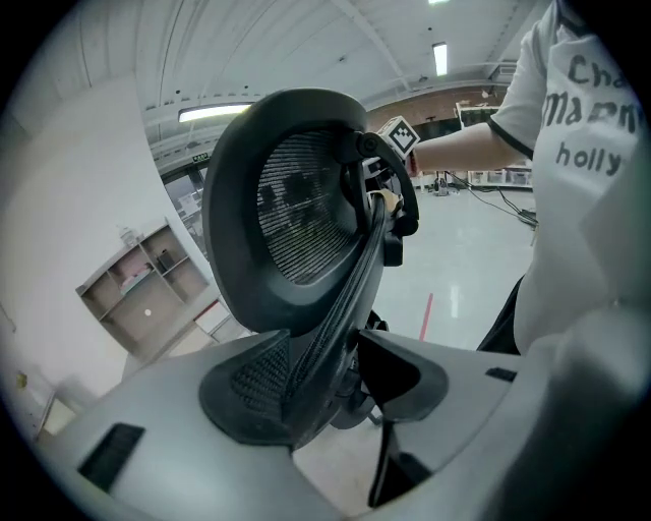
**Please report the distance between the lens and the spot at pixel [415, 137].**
245 mm

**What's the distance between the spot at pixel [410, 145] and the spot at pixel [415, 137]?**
23 mm

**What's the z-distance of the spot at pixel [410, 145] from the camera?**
251 mm

